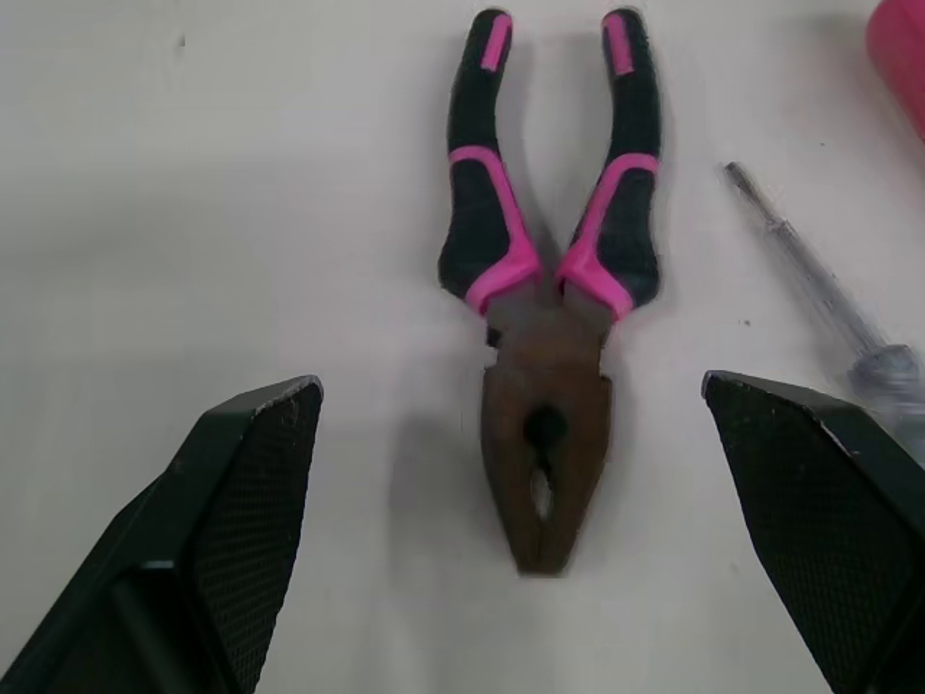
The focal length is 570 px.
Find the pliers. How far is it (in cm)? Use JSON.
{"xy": [547, 389], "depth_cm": 11.4}
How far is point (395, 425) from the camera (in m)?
0.125
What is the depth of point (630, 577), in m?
0.108
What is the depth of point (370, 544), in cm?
11.5
